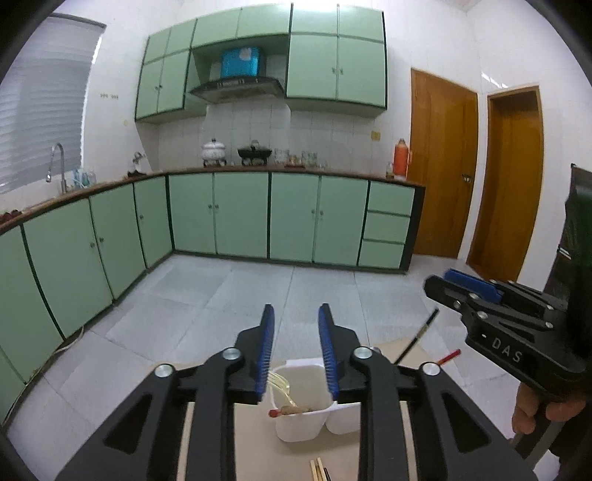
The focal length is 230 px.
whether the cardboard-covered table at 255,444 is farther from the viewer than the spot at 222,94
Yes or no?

No

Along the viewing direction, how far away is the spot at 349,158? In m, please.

Roughly 1.963 m.

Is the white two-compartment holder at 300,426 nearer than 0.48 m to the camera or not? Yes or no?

Yes

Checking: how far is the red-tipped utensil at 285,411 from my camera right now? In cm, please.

Maybe 19.2 cm.

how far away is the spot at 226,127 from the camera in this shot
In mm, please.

Depth: 1941 mm.

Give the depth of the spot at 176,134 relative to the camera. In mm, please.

1982 mm from the camera.

